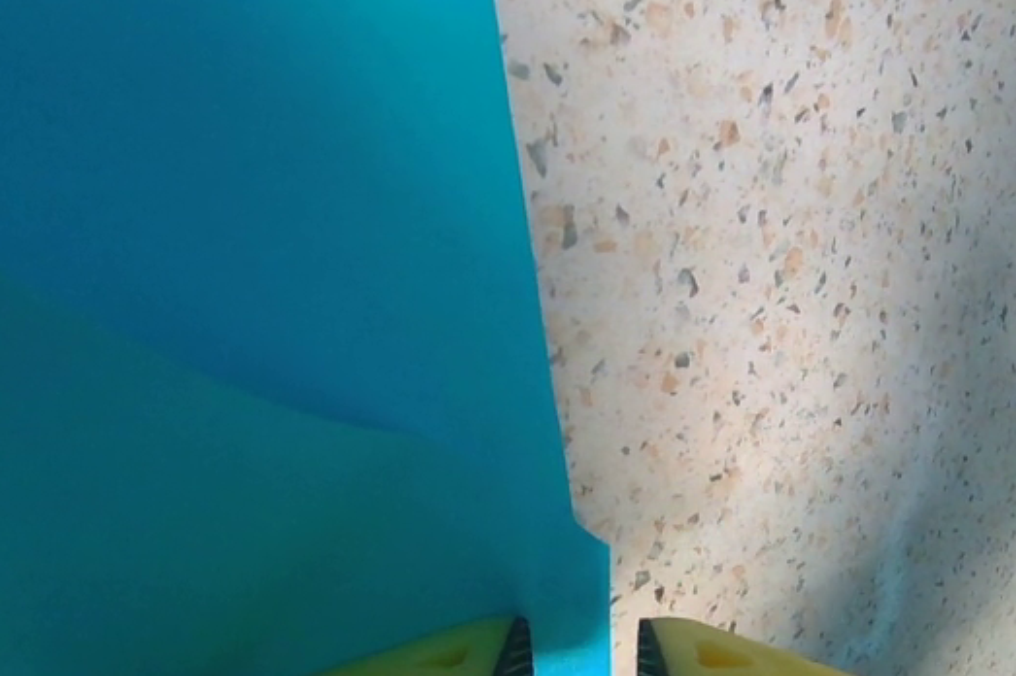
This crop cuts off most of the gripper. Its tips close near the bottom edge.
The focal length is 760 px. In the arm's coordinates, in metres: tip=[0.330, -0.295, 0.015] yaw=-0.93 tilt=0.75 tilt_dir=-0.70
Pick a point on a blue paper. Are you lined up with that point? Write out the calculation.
Blue paper: pixel (255, 436)
Spot straight below the gripper: (560, 639)
Gap right in the image ≈ -0.034 m
Gap up in the image ≈ 0.037 m
Image right, in the arm's axes = (cos(yaw), sin(yaw)) = (cos(-0.93), sin(-0.93)) = (0.598, -0.802)
Image up, in the arm's axes = (-sin(yaw), cos(yaw)) = (0.802, 0.598)
Move = gap right × image right + gap up × image up = -0.034 × (0.598, -0.802) + 0.037 × (0.802, 0.598) = (0.009, 0.049) m
Target = tip + move = (0.330, -0.295) + (0.009, 0.049) = (0.339, -0.246) m
Length of the move = √(0.009² + 0.049²) = 0.050 m
Lined up (within 0.02 m)? 0.050 ≥ 0.02, so no
